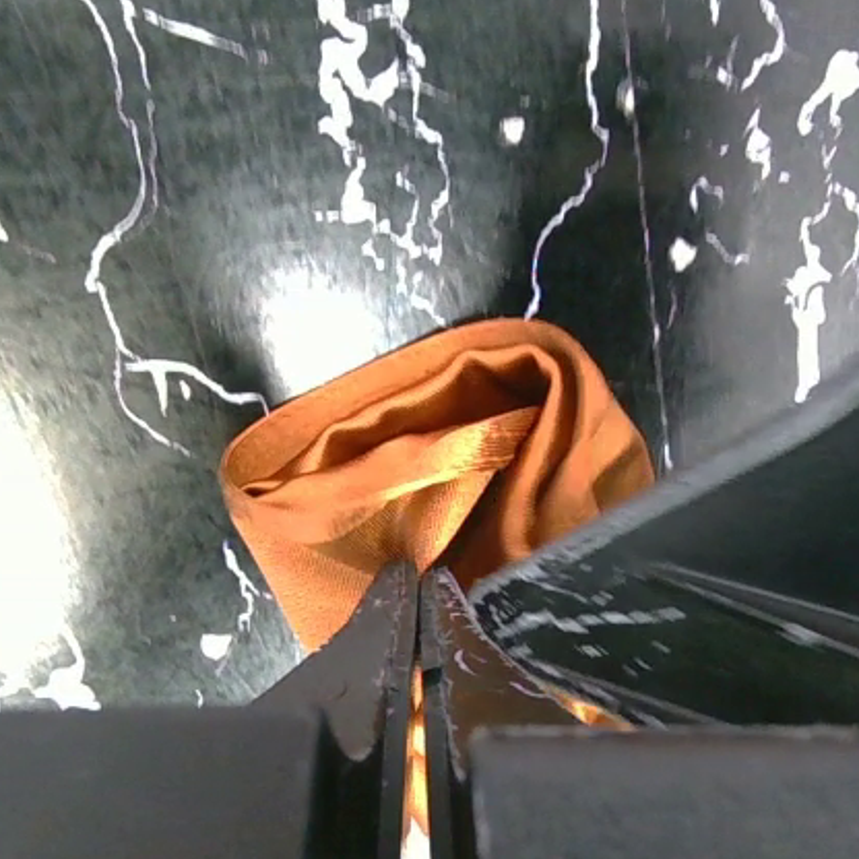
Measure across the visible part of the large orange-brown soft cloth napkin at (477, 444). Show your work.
Actual size: about 8.1 cm
Opposite edges: (255, 556), (604, 381)
Size in pixels = sqrt((604 - 255)^2 + (556 - 381)^2) = 390 px
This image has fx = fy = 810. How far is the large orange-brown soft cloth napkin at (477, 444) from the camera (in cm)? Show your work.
Depth = focal length * actual size / size in pixels = 810 * 8.1 / 390 = 16.8 cm
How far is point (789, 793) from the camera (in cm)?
3.2
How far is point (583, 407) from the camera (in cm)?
16.8
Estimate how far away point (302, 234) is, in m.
0.159
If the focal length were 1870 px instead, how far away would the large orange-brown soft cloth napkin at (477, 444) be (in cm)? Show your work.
Depth = focal length * actual size / size in pixels = 1870 * 8.1 / 390 = 38.8 cm
